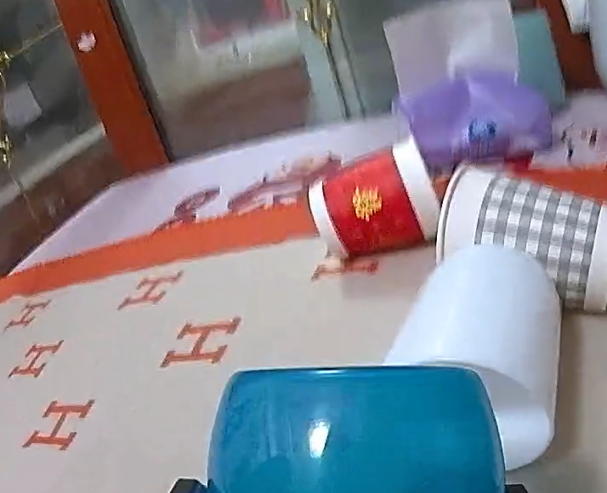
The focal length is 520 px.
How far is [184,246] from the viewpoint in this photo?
492 mm

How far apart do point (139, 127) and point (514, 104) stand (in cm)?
61.8

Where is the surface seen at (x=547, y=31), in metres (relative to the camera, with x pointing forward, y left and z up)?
(0.528, -0.270, 0.266)

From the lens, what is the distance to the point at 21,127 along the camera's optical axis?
966 millimetres

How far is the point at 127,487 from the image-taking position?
0.232 m

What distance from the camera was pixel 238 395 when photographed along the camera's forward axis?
11.0 centimetres

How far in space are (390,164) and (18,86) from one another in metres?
0.909

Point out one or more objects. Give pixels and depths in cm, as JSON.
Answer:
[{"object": "white cup", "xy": [485, 336], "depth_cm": 16.7}, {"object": "red cup", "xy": [371, 200], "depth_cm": 32.9}, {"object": "checked paper cup", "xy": [541, 225], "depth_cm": 22.9}]

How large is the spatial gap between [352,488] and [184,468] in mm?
172

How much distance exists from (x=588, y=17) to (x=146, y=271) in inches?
23.70

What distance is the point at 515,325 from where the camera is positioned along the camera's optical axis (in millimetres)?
173

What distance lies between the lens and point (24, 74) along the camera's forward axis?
901 millimetres

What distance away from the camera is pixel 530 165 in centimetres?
43.7

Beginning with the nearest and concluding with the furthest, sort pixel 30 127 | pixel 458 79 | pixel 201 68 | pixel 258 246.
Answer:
pixel 258 246
pixel 458 79
pixel 201 68
pixel 30 127

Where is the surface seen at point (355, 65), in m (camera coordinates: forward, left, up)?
(0.753, -0.072, 0.277)

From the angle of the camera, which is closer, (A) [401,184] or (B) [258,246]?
(A) [401,184]

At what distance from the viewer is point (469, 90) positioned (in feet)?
1.515

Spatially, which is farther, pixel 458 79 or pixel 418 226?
pixel 458 79
